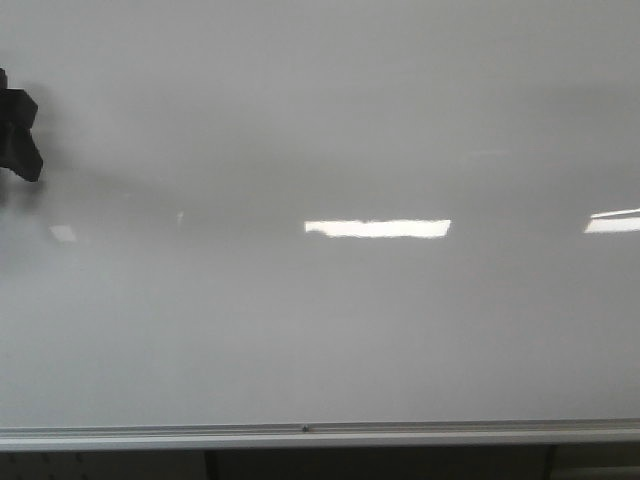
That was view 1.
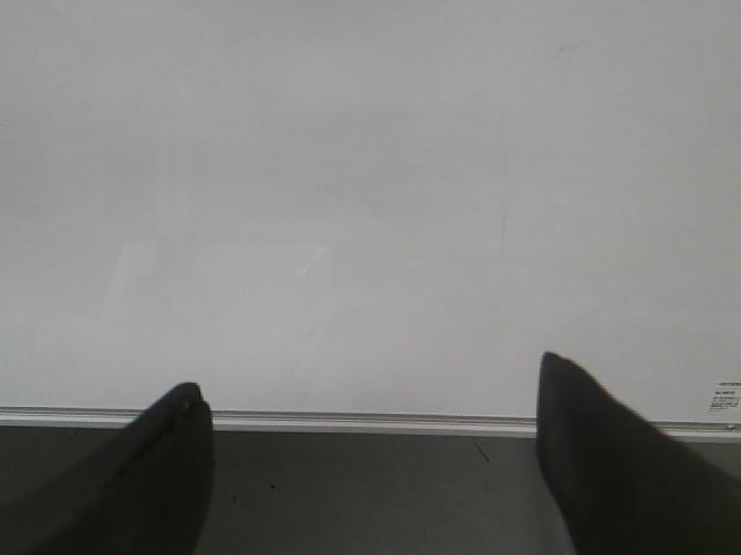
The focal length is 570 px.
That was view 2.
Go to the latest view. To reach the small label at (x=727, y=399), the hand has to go right.
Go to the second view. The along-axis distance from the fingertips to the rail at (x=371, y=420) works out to 24 centimetres.
